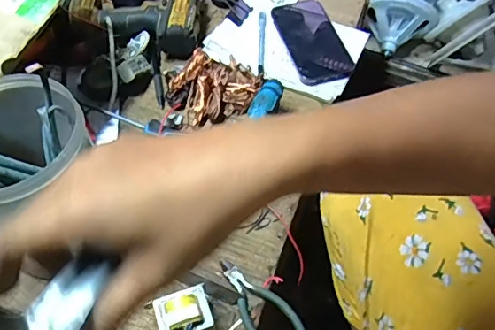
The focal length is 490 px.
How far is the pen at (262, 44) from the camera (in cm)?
73.3
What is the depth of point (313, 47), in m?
0.711
